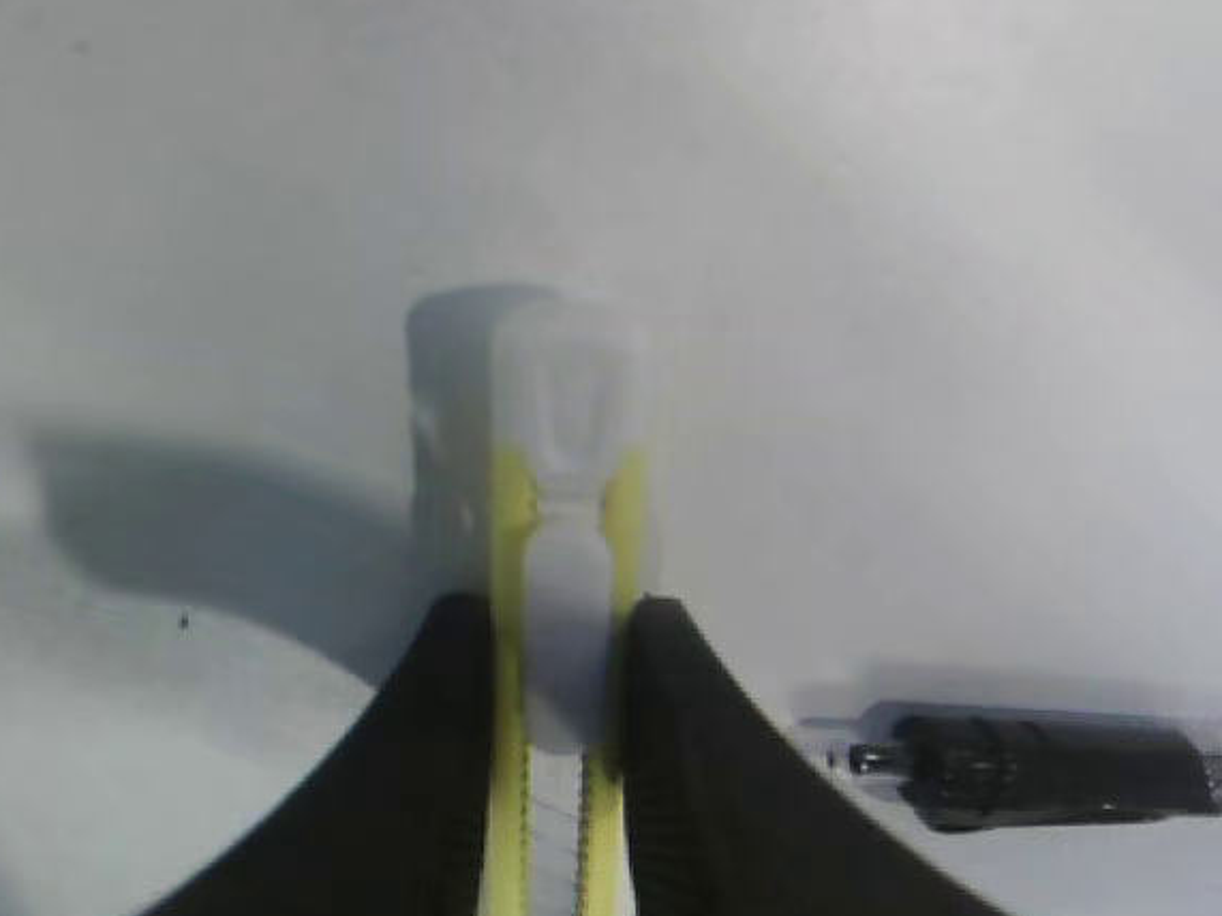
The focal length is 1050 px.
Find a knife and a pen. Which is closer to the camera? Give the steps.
Knife: pixel (548, 478), depth: about 11.1 cm
Pen: pixel (1051, 767), depth: about 13.7 cm
Comparison: 11.1 < 13.7
Closer to the camera: knife
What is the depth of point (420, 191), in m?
0.10
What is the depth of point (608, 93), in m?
0.10
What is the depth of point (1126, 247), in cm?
12.0
